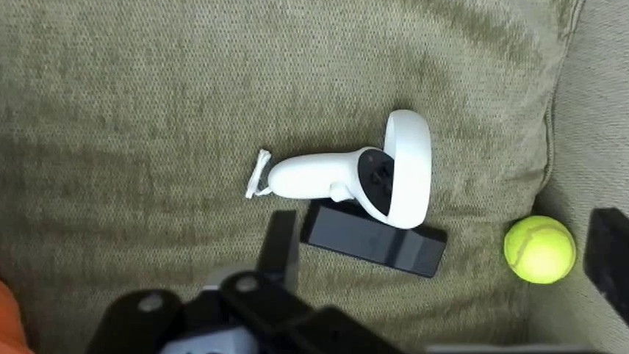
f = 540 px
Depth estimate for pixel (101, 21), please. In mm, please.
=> Approximately 403 mm.
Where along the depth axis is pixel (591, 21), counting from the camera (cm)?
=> That's 44.1 cm.
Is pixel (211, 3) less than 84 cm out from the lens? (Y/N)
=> Y
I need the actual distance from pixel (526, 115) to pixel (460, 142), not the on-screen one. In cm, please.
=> I get 6.8 cm.
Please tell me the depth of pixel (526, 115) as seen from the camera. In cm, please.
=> It's roughly 47.6 cm from the lens.
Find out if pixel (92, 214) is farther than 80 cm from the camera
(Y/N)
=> N
